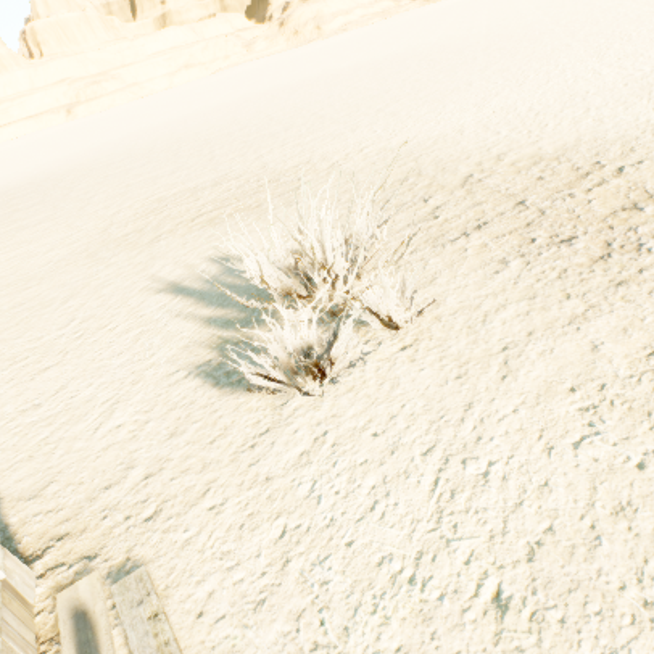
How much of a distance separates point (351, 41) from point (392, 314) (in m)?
66.4

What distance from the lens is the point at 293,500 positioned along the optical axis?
9.67 feet

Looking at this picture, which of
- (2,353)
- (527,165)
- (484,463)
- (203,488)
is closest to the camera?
(484,463)

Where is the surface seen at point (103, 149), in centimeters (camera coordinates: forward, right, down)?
(2794, -1136, -886)

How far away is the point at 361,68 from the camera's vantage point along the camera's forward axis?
27.8 meters

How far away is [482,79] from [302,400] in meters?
13.5

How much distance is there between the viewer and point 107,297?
23.5 feet

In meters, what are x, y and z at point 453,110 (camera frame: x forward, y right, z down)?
(11.97, 2.79, -4.65)

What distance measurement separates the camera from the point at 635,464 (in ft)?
8.35

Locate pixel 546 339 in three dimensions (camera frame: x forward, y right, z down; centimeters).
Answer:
(369, 158, 10)

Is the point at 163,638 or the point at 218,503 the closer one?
the point at 163,638

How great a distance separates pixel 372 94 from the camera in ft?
59.1

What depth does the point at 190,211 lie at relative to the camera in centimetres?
1027

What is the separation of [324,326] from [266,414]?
1253mm

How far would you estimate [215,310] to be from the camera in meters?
5.77

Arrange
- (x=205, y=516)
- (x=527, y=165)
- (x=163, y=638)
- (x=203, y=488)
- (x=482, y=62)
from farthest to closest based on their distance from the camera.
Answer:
1. (x=482, y=62)
2. (x=527, y=165)
3. (x=203, y=488)
4. (x=205, y=516)
5. (x=163, y=638)

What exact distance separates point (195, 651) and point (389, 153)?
923 centimetres

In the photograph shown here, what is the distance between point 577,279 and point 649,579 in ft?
9.14

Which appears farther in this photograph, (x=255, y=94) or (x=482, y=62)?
(x=255, y=94)

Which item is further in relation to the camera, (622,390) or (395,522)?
(622,390)

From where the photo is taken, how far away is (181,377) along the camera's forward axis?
15.2ft

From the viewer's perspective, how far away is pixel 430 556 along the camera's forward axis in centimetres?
238

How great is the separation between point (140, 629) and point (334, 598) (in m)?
0.97
